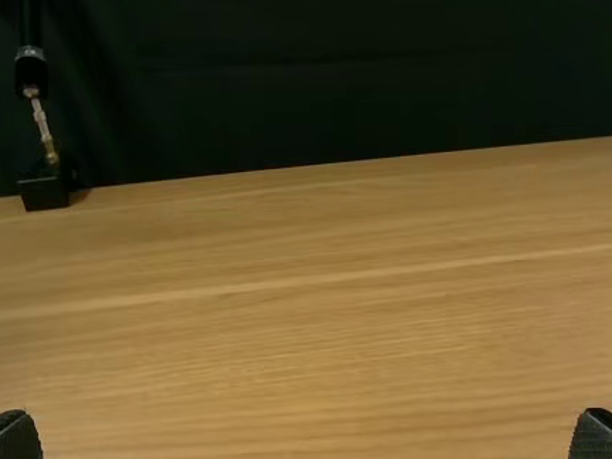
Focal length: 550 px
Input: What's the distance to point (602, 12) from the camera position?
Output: 66.2 centimeters
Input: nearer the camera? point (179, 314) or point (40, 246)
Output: point (179, 314)
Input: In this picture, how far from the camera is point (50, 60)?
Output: 65.9 centimeters
